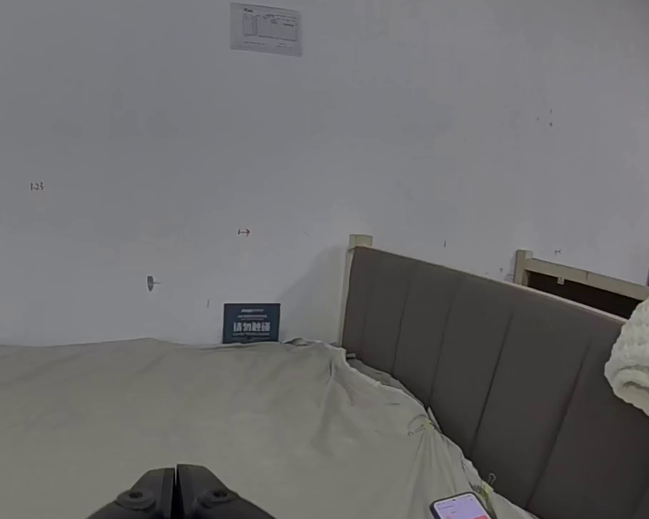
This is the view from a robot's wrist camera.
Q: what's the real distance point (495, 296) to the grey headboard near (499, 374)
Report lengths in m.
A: 0.130
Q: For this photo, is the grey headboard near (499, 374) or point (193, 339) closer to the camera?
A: grey headboard near (499, 374)
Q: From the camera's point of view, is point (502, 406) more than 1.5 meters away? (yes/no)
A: No.
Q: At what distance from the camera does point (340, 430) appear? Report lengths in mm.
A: 717
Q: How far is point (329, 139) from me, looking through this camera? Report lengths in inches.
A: 49.8
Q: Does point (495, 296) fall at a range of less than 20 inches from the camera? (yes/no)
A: No.
